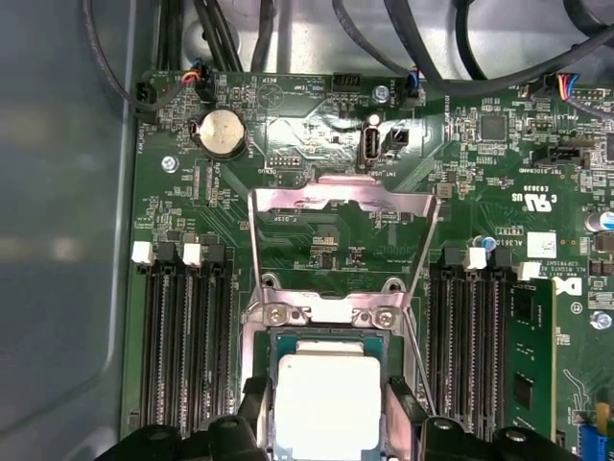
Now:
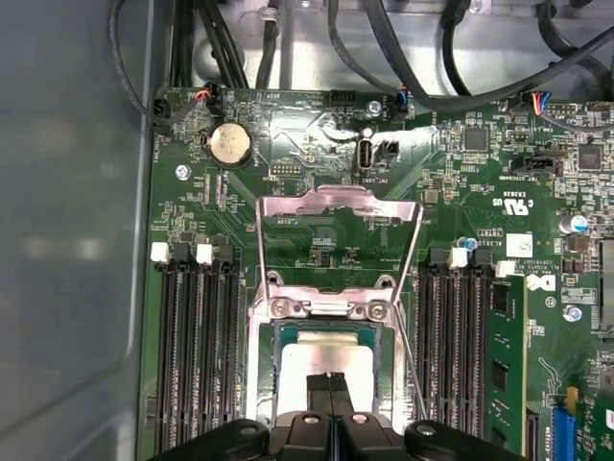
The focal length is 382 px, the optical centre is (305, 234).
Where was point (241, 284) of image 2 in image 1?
[234, 288]
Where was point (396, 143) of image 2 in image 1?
[406, 131]
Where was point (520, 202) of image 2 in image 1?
[542, 197]
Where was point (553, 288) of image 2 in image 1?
[579, 292]
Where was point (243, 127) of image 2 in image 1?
[236, 114]
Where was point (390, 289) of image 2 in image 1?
[400, 293]
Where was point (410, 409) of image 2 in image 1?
hidden
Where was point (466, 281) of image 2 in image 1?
[484, 285]
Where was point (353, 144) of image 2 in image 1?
[358, 133]
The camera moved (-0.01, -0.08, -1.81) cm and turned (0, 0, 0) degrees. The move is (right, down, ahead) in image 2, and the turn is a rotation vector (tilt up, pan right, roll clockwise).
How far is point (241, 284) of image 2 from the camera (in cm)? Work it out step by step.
Match in image 1: (234, 288)
Lens distortion: small
Without the rotation = (234, 288) rotated by (0, 0, 0) degrees = (234, 288)
Shift in x = 234 − 241 = -7 px, too small to triangulate
Depth ≈ 18.6 cm
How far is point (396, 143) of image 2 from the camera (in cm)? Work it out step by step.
Match in image 1: (406, 131)
Lens distortion: small
Without the rotation = (406, 131) rotated by (0, 0, 0) degrees = (406, 131)
Shift in y = 131 − 143 = -12 px
Pixels from centre = 131 − 234 = -103 px
Depth = (focal length × move down − pixels from centre × move ahead) ÷ shift = (382 × (-0.08) − (-103) × (-1.81)) ÷ (-12) = (-30.56 − 186.43) ÷ (-12) = -216.99 ÷ (-12) = 18.1 cm
